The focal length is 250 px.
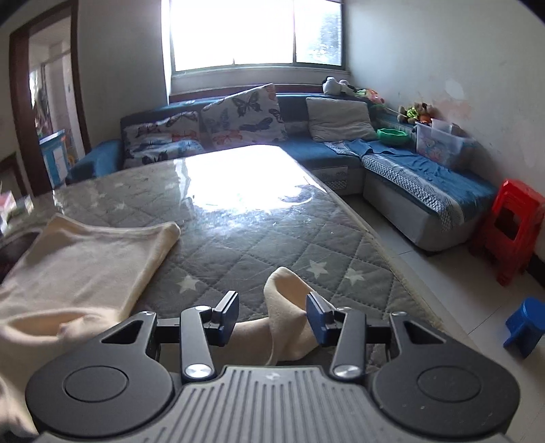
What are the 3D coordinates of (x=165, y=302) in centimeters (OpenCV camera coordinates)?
(-9.7, 5.8, 20.8)

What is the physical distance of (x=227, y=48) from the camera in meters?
2.170

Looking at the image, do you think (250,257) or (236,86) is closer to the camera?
(250,257)

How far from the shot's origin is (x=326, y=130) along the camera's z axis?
1.914 meters

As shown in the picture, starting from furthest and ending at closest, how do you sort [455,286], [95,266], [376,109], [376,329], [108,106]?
[376,109] → [108,106] → [455,286] → [95,266] → [376,329]

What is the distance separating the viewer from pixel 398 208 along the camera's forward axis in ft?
4.583

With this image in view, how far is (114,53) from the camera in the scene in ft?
4.367

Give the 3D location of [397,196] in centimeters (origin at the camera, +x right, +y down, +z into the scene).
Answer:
(74.9, -24.7, 138.5)

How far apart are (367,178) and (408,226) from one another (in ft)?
1.562

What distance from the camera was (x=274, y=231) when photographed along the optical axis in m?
0.295

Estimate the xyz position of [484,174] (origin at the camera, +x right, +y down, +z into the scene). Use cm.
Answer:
(151.7, -44.8, 129.8)

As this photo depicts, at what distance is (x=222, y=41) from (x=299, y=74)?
95.7 cm

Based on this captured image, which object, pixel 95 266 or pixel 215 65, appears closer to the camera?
pixel 95 266

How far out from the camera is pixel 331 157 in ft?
5.148

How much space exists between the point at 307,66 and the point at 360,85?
0.658 m

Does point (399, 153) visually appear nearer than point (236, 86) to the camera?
Yes

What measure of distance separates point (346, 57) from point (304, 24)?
685mm

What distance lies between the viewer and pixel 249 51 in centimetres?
225.6

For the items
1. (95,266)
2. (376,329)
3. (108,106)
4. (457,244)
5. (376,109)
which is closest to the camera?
(376,329)

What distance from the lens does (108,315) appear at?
178 mm

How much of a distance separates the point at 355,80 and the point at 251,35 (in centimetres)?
132.9

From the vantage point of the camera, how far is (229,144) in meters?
1.741

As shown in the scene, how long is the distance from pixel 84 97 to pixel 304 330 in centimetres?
241.5
